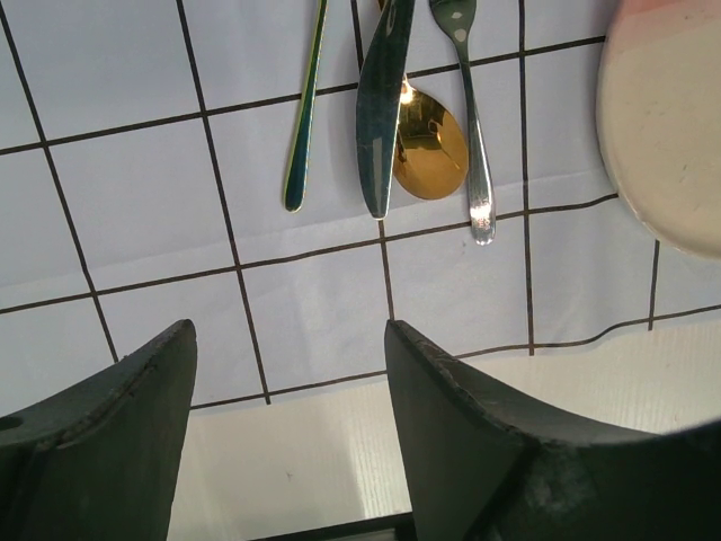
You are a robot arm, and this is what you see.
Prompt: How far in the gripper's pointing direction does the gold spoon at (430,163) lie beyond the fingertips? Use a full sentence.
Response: Along where the gripper points, the separation between its tips and the gold spoon at (430,163) is 113 mm.

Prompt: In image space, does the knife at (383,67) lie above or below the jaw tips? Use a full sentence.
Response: In the image, the knife at (383,67) is above the jaw tips.

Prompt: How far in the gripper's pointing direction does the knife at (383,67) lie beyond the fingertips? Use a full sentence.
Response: Along where the gripper points, the separation between its tips and the knife at (383,67) is 144 mm.

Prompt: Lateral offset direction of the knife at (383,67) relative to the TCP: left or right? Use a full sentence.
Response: To grasp the knife at (383,67), the jaws have to slide right.

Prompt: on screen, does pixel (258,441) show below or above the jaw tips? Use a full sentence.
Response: Pixel (258,441) appears below the jaw tips in the photo.

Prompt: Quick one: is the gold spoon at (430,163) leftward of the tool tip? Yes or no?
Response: no

